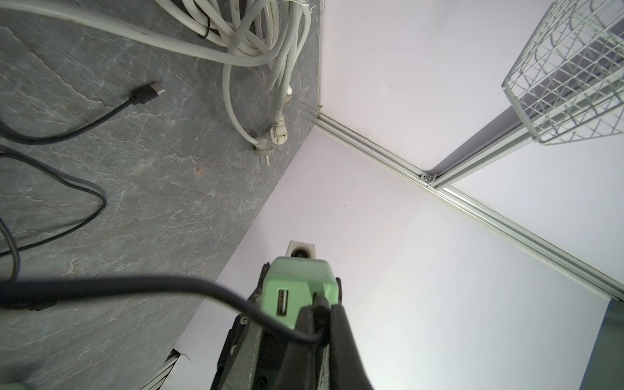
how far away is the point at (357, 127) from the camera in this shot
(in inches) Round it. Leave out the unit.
25
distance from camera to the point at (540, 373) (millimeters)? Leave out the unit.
563
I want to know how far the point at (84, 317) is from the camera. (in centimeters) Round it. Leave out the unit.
23
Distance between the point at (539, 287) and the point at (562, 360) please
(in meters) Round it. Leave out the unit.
0.17
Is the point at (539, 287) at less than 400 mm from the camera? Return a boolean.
false
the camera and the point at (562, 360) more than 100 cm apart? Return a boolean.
false
